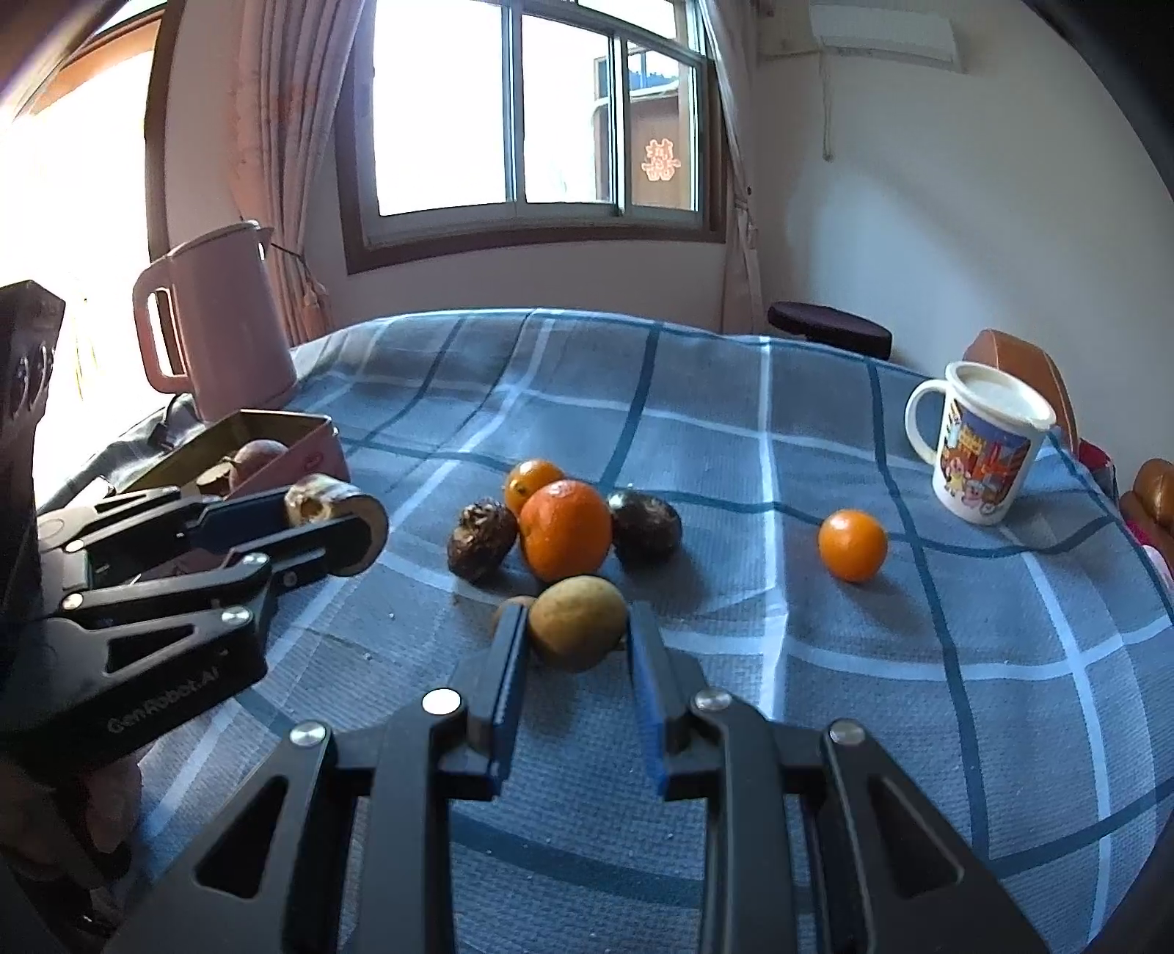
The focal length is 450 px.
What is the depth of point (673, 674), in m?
0.085
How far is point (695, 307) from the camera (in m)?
2.072
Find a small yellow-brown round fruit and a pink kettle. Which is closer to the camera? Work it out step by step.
Small yellow-brown round fruit: at (577, 621), depth ≈ 10.6 cm
Pink kettle: at (216, 323), depth ≈ 34.3 cm
Comparison: 10.6 < 34.3
Answer: small yellow-brown round fruit
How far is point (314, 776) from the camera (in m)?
0.053
